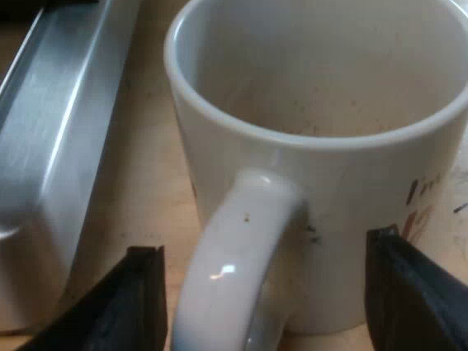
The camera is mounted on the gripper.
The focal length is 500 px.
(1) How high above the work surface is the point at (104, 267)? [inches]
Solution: 0.0in
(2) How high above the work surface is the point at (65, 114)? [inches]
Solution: 2.0in
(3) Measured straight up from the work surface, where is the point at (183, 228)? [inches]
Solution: 0.0in
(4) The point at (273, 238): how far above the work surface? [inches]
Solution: 3.1in
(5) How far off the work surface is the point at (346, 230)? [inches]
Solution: 2.6in
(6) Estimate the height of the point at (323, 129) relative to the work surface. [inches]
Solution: 1.4in
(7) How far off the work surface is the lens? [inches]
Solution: 6.7in
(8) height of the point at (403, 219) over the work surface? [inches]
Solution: 2.4in
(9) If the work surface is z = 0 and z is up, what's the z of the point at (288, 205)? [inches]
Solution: 3.2in
